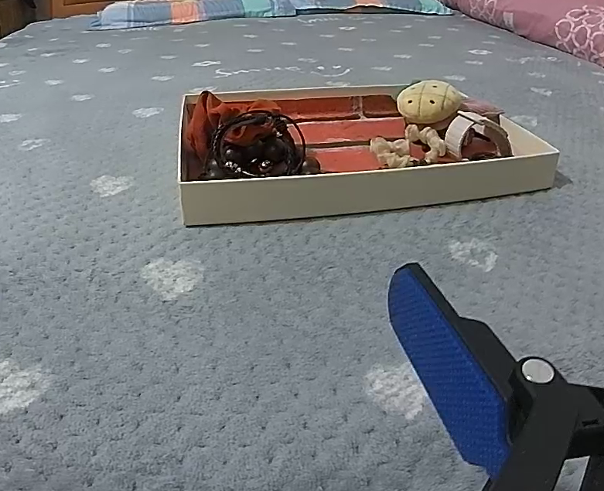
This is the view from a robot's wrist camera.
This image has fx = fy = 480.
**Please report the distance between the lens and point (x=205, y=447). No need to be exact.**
0.19 m

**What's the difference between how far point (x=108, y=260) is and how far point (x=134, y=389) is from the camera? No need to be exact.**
0.09 m

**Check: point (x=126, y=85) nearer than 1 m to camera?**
yes

